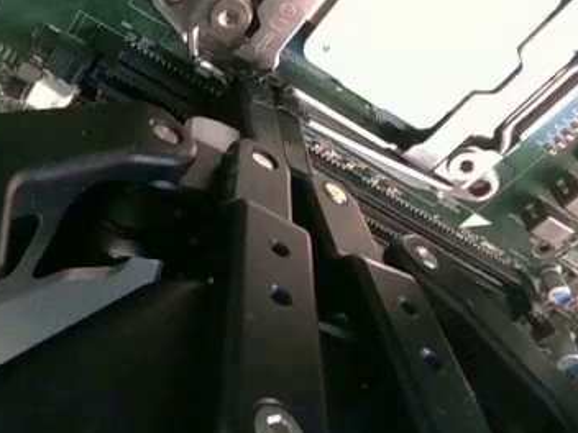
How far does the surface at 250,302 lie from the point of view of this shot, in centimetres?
8 centimetres
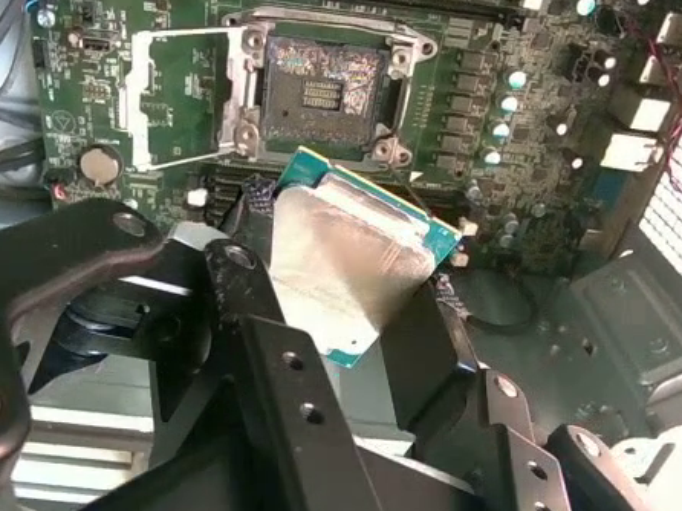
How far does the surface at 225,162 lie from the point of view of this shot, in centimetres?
33 centimetres
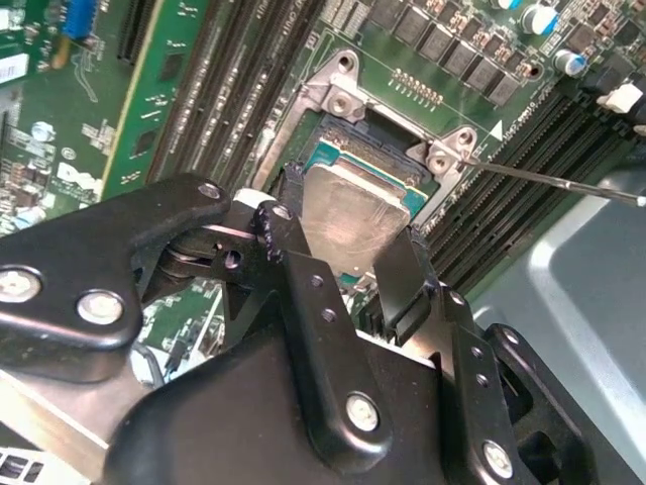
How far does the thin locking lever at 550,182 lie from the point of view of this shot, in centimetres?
12 centimetres
